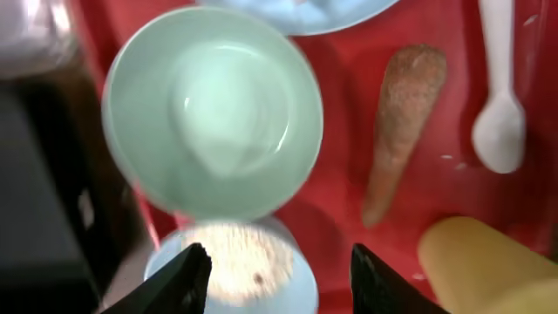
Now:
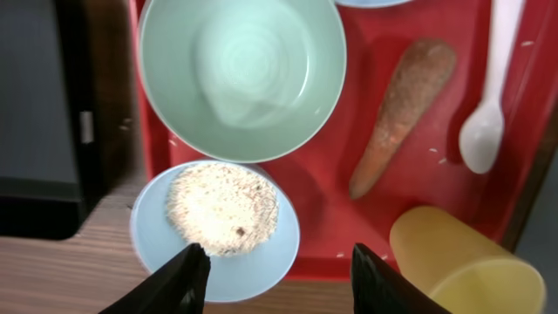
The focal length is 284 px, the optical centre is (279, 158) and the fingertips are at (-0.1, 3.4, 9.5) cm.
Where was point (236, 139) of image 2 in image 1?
[234, 190]
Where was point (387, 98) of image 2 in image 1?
[379, 118]
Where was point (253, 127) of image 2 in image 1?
[248, 174]
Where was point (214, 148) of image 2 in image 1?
[215, 206]
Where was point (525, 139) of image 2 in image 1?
[552, 128]
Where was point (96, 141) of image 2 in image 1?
[99, 219]
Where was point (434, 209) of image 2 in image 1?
[463, 220]
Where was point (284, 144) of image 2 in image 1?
[283, 185]
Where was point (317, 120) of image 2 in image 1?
[309, 156]
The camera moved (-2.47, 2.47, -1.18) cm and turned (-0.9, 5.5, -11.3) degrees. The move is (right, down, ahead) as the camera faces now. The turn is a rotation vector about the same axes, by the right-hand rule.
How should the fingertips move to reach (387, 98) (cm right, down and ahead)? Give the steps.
Same point in image 1: (379, 118)
Lens distortion: small
Corrected for the turn = (379, 118) rotated by (0.9, -5.5, 11.3) degrees = (356, 132)
Shift in y = 132 − 98 = 34 px
Pixels from centre = 132 − 158 = -26 px
Depth = (focal length × move down − pixels from centre × move ahead) ÷ shift = (284 × 2.47 − (-26) × (-1.18)) ÷ 34 = (701.48 − 30.68) ÷ 34 = 670.8 ÷ 34 = 19.7 cm
Right of the camera = (x − centre x) × depth ÷ focal length = (387 − 279) × 19.7 ÷ 284 = 7.5 cm
Down from the camera = (y − centre y) × depth ÷ focal length = (98 − 158) × 19.7 ÷ 284 = -4.2 cm
From the fingertips = (right, down, depth) − fingertips = (7.5, -4.2, 19.7) − (-0.1, 3.4, 9.5) = (7.6, -7.6, 10.2) cm
Is that point where the fingertips would close? no
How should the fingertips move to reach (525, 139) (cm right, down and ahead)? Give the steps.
Same point in image 1: (552, 128)
Lens distortion: small
Corrected for the turn = (552, 128) rotated by (0.9, -5.5, 11.3) degrees = (505, 173)
Shift in y = 173 − 139 = 34 px
Pixels from centre = 173 − 158 = 15 px
Depth = (focal length × move down − pixels from centre × move ahead) ÷ shift = (284 × 2.47 − 15 × (-1.18)) ÷ 34 = (701.48 − (-17.7)) ÷ 34 = 719.18 ÷ 34 = 21.2 cm
Right of the camera ≈ 18.7 cm
Down from the camera ≈ -1.4 cm
From the fingertips = (right, down, depth) − fingertips = (18.7, -1.4, 21.2) − (-0.1, 3.4, 9.5) = (18.8, -4.8, 11.7) cm
Is that point where the fingertips would close? no
